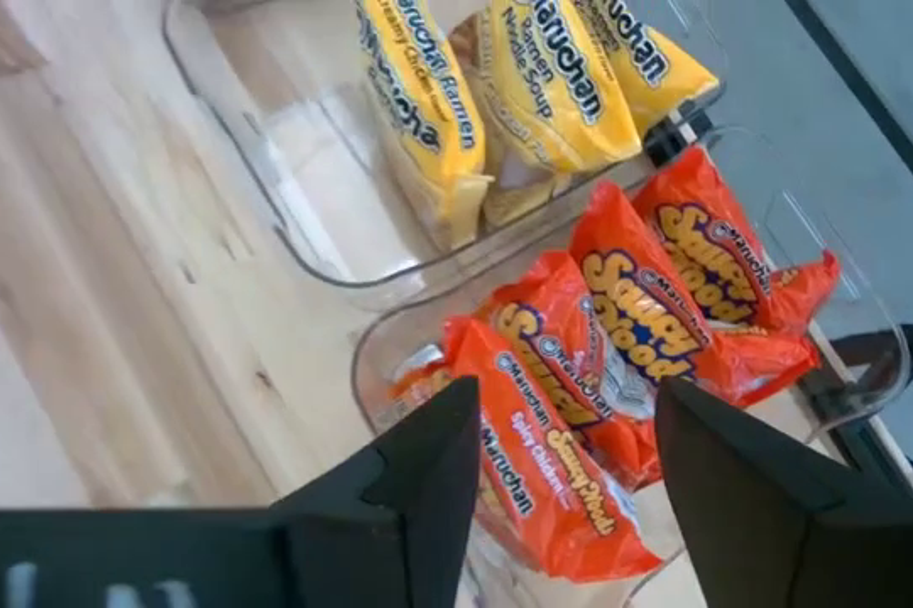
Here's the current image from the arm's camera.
A person stands in front of the camera, facing it. Which of their hands, right or left, is farther from the yellow packet located at column 665, row 78?
A) left B) right

B)

If the image were flipped top to bottom before planning, on which side, right or left, would the yellow packet located at column 665, row 78 appear?
A) left B) right

B)

If the picture loses rows of pixels from its top, does the red-orange packet located at column 687, row 205 outlast the yellow packet located at column 665, row 78?
A) yes B) no

A)

